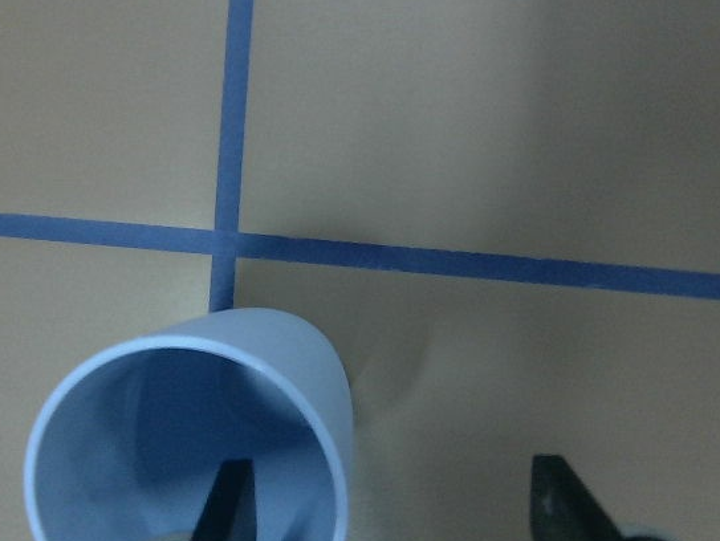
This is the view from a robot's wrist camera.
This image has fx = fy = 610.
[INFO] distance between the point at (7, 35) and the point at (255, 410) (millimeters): 178
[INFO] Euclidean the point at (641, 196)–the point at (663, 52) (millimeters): 52
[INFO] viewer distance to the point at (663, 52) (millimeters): 222
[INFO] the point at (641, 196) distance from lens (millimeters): 227
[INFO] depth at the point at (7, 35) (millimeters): 237
